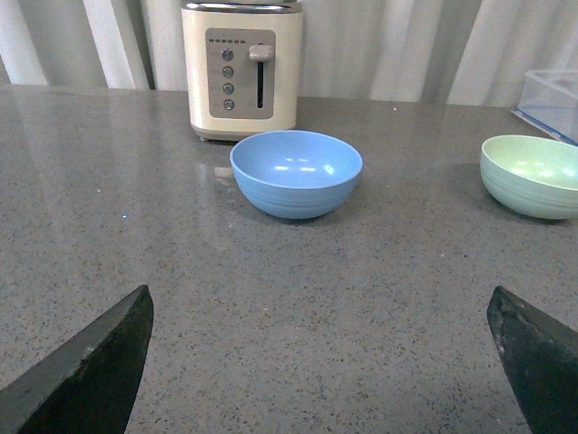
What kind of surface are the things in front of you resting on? They are resting on a dark grey, speckled tabletop or counter.
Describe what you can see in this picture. A cream toaster and two bowls stand on a grey surface, with a clear plastic container partly visible at the right and two dark gripper fingers in the foreground.
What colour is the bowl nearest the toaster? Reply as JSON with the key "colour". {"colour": "blue"}
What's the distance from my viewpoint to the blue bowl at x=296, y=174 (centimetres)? approx. 47.7 centimeters
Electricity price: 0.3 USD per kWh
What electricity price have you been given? 0.3 USD per kWh
